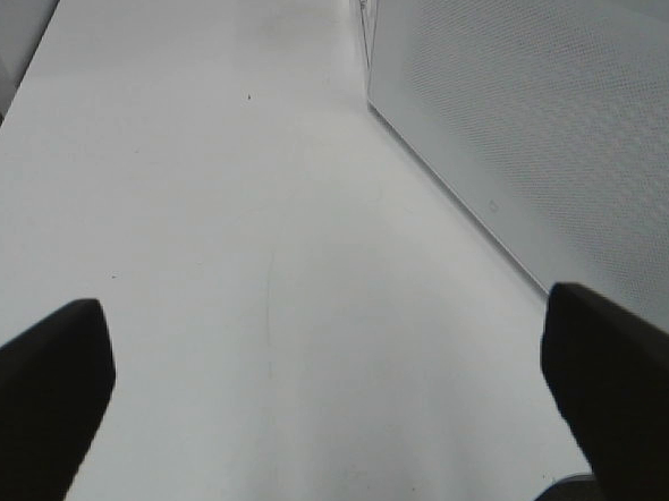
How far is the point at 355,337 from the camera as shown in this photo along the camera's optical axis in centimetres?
39.3

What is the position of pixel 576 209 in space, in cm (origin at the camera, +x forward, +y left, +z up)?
(34.5, -14.8, 2.5)

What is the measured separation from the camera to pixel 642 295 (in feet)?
1.065

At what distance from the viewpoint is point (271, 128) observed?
1.713ft

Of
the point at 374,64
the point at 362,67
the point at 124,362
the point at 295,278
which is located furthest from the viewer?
the point at 362,67

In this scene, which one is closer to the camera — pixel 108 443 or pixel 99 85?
pixel 108 443

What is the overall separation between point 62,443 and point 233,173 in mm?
397

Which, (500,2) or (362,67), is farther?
(362,67)

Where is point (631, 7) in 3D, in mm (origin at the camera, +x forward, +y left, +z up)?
(262, -139, 114)

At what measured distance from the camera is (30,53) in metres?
0.585

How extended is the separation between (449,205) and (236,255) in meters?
0.181

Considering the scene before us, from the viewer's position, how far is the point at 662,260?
0.991 feet

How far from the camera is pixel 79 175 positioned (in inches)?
18.93

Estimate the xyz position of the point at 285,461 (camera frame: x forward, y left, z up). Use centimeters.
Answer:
(34.2, 3.0, -12.6)

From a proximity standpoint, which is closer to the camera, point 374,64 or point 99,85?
point 374,64

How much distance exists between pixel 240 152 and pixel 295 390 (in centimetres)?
23.1

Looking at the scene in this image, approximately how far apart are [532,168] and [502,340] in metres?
0.120

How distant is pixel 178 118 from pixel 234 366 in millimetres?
265

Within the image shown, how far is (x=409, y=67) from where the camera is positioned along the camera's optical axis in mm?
446

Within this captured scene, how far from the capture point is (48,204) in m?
0.460

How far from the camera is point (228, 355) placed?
383 millimetres

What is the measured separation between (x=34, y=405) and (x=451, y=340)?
12.96 inches

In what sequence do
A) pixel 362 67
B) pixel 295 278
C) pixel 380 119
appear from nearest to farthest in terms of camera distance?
1. pixel 295 278
2. pixel 380 119
3. pixel 362 67
